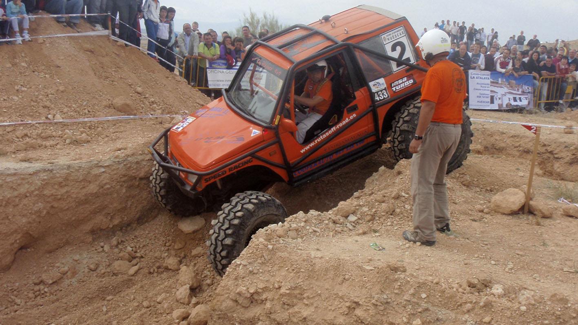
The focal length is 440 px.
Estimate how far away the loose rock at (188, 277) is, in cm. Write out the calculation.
Endpoints: (190, 267), (190, 288)
True size ≈ 23.5 cm
Size in pixels = 288 - 267 = 21 px
Distance from the camera = focal length · true size / size in pixels = 440 · 23.5 / 21 = 492.4 cm
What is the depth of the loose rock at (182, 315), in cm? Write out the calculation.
Endpoints: (172, 314), (190, 314)
True size ≈ 17.7 cm
Size in pixels = 190 - 172 = 18 px
Distance from the camera = focal length · true size / size in pixels = 440 · 17.7 / 18 = 432.7 cm
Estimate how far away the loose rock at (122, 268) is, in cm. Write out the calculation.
Endpoints: (111, 267), (131, 267)
True size ≈ 24.6 cm
Size in pixels = 131 - 111 = 20 px
Distance from the camera = focal length · true size / size in pixels = 440 · 24.6 / 20 = 541.2 cm
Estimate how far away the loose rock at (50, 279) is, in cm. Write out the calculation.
Endpoints: (41, 280), (62, 275)
True size ≈ 25.7 cm
Size in pixels = √((62 - 41)² + (280 - 275)²) = 22 px
Distance from the camera = focal length · true size / size in pixels = 440 · 25.7 / 22 = 514.0 cm
